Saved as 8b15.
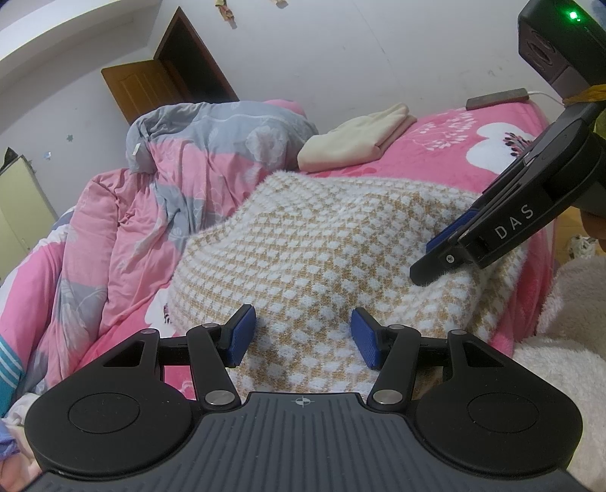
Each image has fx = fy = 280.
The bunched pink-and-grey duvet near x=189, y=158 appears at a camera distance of 66 cm.
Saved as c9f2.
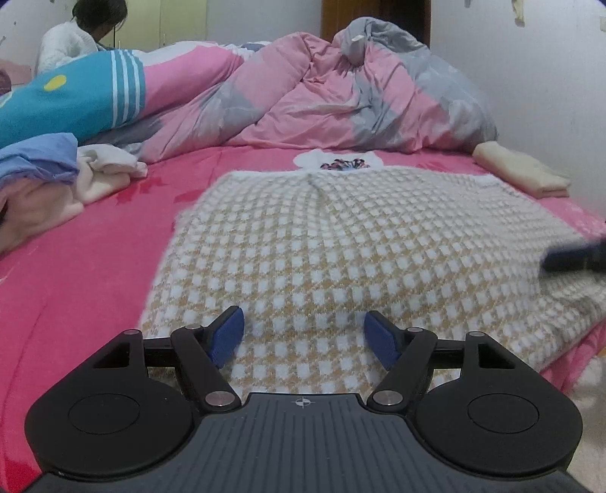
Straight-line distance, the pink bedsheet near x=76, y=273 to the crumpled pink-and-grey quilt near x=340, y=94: 67 cm.
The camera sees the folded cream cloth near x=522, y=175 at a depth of 50 cm.
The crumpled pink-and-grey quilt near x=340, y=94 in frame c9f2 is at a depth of 64 cm.
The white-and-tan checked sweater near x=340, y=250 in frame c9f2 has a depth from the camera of 19 cm.
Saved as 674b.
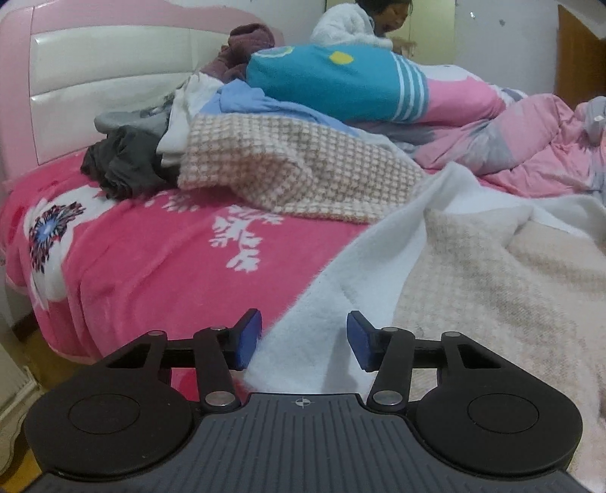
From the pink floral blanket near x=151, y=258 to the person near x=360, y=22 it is 99 cm.
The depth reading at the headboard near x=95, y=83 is 55 cm.
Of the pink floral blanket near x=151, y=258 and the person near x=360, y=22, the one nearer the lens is the pink floral blanket.
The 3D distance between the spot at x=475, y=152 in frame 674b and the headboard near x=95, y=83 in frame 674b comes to 104 cm.
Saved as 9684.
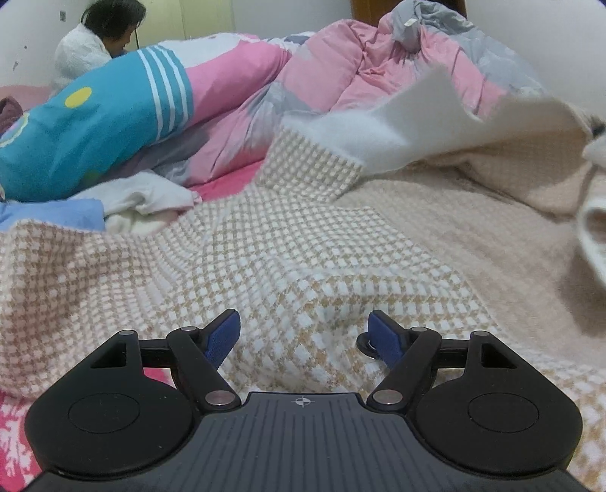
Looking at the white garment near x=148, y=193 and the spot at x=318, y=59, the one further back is the spot at x=318, y=59.
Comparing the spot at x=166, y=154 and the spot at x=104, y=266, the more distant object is the spot at x=166, y=154.
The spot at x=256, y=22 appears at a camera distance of 166 cm.
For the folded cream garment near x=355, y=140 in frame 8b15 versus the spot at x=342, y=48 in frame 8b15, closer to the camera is the folded cream garment near x=355, y=140 in frame 8b15.
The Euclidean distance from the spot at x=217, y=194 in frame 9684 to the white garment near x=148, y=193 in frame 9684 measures 12 cm.
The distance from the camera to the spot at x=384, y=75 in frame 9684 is 57 cm.
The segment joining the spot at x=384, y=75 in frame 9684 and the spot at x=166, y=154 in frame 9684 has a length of 52 cm.
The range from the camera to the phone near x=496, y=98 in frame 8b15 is 47 cm.
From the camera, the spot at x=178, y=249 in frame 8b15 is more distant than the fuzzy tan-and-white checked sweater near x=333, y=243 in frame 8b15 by 37 cm.
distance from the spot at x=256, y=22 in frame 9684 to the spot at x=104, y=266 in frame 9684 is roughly 229 cm
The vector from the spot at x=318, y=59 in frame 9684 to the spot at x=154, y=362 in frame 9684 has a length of 68 cm.
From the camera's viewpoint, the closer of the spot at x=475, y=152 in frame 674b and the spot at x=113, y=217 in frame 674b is the spot at x=113, y=217 in frame 674b.
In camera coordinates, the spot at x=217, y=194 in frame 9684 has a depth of 44 cm.
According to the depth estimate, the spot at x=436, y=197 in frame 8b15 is 21 cm from the camera.
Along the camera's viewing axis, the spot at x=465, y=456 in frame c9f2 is 4 cm out.
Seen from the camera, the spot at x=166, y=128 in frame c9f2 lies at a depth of 52 cm.
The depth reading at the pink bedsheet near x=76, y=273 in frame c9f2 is 21 cm.
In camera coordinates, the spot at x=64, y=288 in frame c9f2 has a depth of 19 cm.
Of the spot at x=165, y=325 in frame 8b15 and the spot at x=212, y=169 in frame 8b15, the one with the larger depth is the spot at x=212, y=169 in frame 8b15.
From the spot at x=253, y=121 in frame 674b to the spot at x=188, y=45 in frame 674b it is 84 cm.
